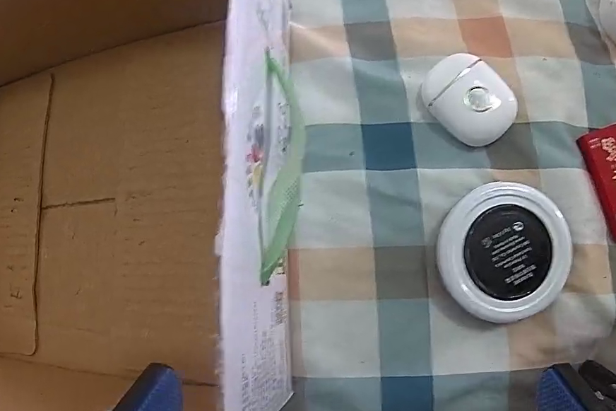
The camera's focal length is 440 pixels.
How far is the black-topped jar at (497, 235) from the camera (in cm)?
23.6
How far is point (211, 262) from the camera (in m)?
0.25
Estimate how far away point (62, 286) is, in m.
0.26
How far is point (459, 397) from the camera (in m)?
0.23
